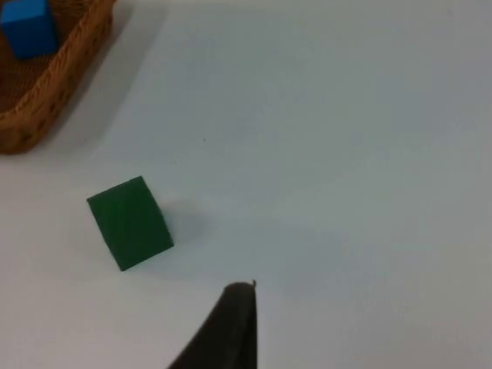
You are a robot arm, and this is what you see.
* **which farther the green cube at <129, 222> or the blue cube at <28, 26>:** blue cube
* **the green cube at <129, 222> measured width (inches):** 1.9
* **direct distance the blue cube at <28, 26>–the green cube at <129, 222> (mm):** 325
